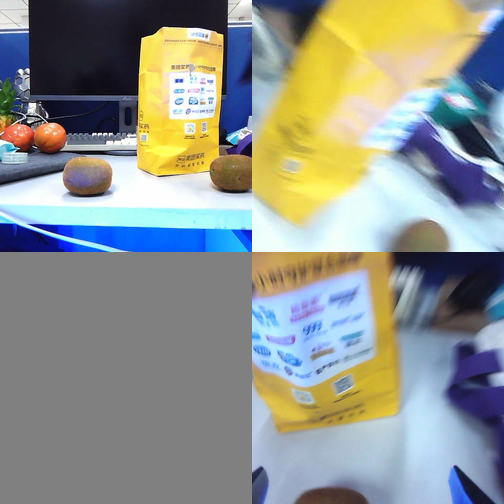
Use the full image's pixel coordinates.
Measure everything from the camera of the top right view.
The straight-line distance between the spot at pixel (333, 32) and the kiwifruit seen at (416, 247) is 0.23 m.
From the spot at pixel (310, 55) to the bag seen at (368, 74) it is 0.05 m.
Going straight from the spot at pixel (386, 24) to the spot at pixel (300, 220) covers 0.22 m.
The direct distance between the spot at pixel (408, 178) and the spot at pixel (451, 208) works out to 0.07 m.
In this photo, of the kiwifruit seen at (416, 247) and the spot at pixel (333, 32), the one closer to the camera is the spot at pixel (333, 32).
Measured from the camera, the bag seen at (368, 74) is 0.36 m away.
